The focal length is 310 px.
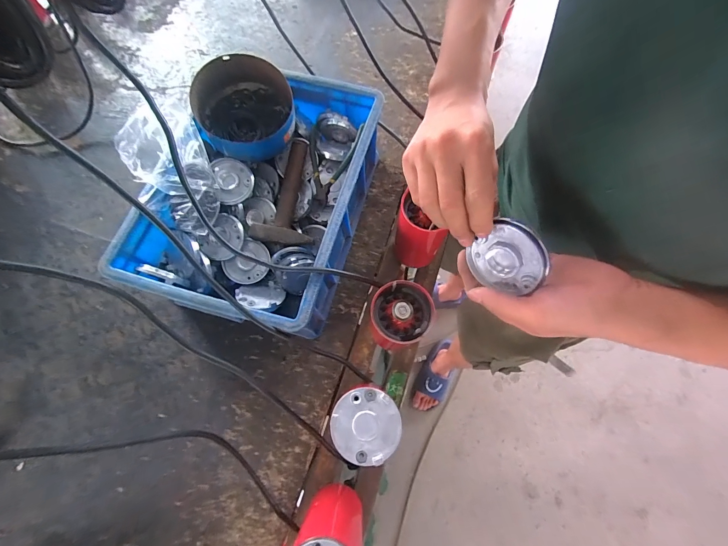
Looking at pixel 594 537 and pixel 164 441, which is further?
pixel 594 537

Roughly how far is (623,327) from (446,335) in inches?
42.50

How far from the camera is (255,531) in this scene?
0.448m

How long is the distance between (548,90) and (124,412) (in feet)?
2.318

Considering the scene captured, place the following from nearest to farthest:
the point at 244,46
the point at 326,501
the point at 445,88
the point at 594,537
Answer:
the point at 445,88 → the point at 326,501 → the point at 244,46 → the point at 594,537

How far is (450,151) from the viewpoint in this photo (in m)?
0.246

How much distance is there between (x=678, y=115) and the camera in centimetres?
19.8

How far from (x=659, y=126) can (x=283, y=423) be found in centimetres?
54.8

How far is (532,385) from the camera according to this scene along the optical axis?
1247mm

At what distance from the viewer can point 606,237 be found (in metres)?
0.266

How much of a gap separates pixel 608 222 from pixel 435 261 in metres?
0.313

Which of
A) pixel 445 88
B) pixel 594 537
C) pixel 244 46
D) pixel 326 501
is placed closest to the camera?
pixel 445 88

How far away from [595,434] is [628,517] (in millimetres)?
268

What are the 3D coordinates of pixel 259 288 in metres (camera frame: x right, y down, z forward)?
(-0.172, 0.026, 0.511)

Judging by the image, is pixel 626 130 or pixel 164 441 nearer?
pixel 626 130

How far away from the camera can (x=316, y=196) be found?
51.5 cm

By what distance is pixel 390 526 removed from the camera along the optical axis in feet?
3.823

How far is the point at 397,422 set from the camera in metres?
0.334

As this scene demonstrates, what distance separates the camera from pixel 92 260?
22.93 inches

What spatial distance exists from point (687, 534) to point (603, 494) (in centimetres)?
32.8

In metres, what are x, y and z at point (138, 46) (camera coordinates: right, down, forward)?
(-0.542, -0.544, 0.743)

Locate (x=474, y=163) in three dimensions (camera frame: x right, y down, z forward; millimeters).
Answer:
(86, -86, 243)

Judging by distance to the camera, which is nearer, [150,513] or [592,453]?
[150,513]
